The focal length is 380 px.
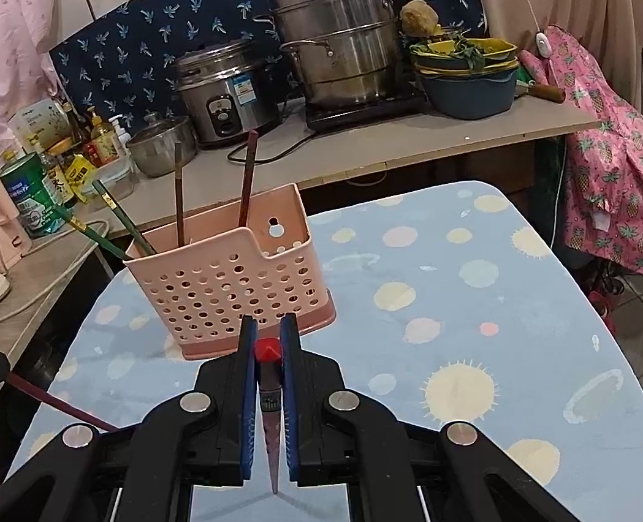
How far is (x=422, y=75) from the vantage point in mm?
724

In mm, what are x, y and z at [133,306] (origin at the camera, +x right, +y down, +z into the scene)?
(-287, 74, 534)

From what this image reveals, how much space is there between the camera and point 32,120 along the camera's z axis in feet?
2.950

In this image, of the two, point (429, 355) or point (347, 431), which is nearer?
point (347, 431)

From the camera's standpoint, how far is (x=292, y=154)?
78.3 centimetres

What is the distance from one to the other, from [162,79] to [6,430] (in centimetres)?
113.7

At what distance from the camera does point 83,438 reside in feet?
0.191

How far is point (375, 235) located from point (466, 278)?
0.158 meters

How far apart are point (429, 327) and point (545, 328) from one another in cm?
12.3

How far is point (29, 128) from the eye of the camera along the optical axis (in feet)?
2.890

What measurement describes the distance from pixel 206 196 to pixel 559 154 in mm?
814

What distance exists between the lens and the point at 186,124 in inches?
35.11

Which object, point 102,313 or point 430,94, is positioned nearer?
point 102,313

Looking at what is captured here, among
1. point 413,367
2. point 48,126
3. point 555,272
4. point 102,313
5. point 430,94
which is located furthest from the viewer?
point 48,126

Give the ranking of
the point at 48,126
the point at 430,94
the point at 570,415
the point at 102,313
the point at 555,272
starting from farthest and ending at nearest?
the point at 48,126, the point at 430,94, the point at 102,313, the point at 555,272, the point at 570,415

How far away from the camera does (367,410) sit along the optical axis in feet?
0.251

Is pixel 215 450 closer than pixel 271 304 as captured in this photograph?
Yes

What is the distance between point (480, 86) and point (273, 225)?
54.0 cm

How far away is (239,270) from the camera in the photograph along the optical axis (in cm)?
36.0

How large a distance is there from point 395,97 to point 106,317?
2.429 feet

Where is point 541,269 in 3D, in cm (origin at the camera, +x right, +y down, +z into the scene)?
(25.6, 1.4, 38.8)

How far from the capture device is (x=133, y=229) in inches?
14.70

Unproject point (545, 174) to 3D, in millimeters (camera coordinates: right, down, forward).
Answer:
(565, -199, 812)
